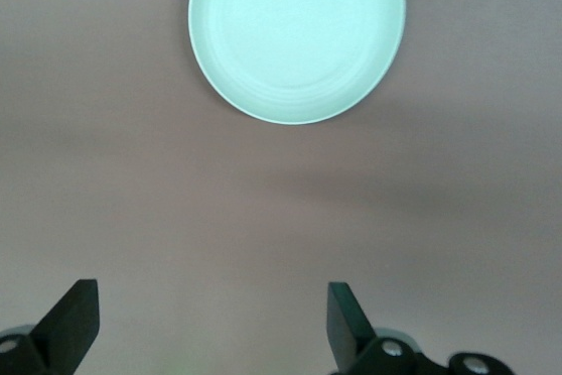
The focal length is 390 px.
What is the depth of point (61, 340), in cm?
11.9
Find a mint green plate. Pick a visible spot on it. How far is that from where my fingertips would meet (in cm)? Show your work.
Where the fingertips would meet: at (216, 290), depth: about 16.4 cm
Mint green plate: at (296, 8), depth: about 42.4 cm
Ahead = object depth - fingertip depth = 42.4 - 16.4 = 26.0 cm
Right of the fingertips: about 7.0 cm
Down from the fingertips: about -21.2 cm
Distance = sqrt(ahead^2 + right^2 + down^2) = sqrt(26.0^2 + 7.0^2 + (-21.2)^2) = 34.3 cm
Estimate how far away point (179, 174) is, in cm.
49.7
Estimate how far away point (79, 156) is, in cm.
49.2
